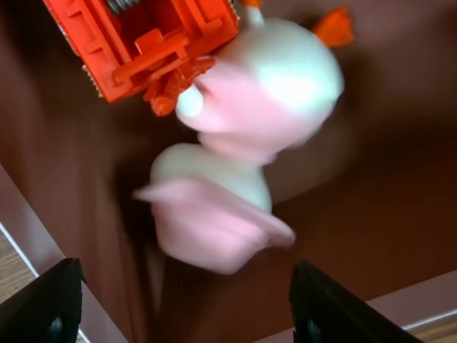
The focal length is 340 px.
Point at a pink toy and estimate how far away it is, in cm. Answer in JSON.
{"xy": [256, 105], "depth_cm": 12.0}
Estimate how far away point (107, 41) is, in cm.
9.5
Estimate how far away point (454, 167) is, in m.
0.14
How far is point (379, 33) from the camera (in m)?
0.16
